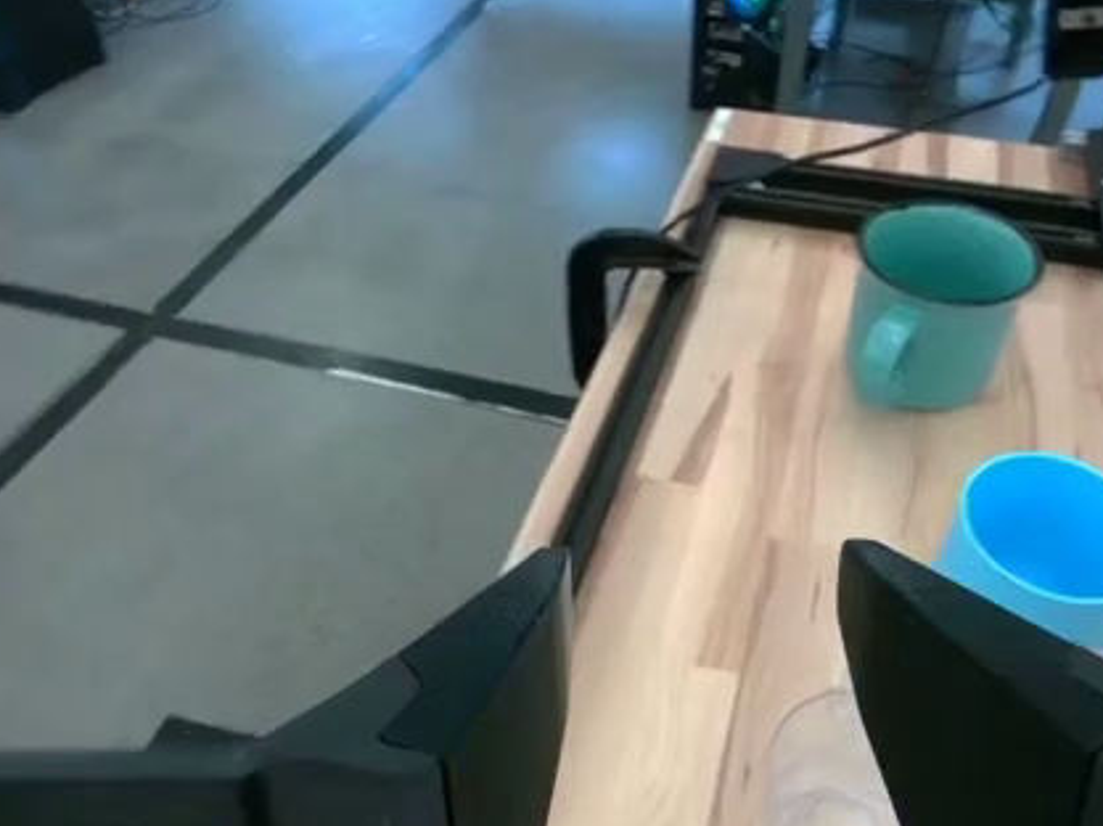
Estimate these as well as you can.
(1) Is the teal mug at (x=950, y=263) narrow enough to fit between the fingers when they open to 12cm? Return a boolean.
Solution: True
(2) Relative to where the blue mug at (x=1051, y=546) is in the frame, is the teal mug at (x=950, y=263) up or down?
Solution: up
